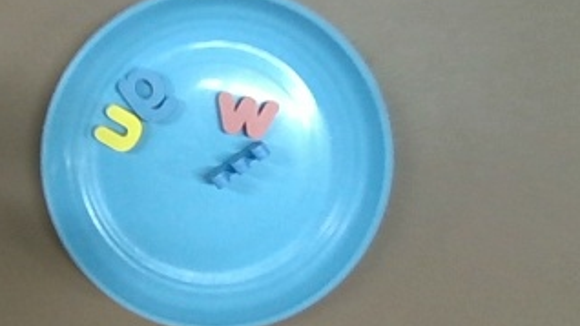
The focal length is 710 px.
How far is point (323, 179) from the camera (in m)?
0.42
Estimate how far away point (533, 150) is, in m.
0.43
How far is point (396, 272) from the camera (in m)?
0.44
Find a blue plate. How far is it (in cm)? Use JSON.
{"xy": [212, 226], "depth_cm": 42.7}
